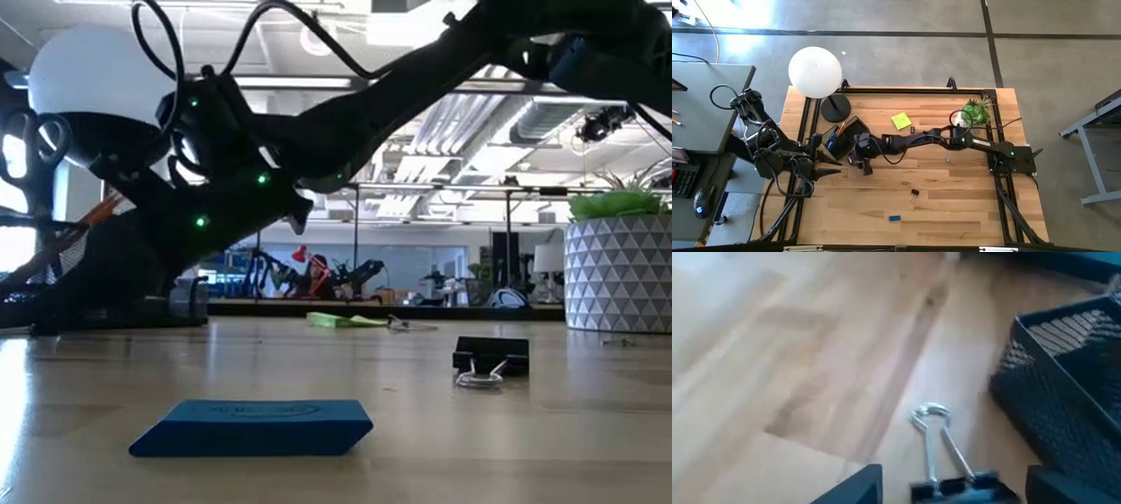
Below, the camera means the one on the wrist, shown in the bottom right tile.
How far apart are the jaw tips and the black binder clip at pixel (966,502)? 1.4 centimeters
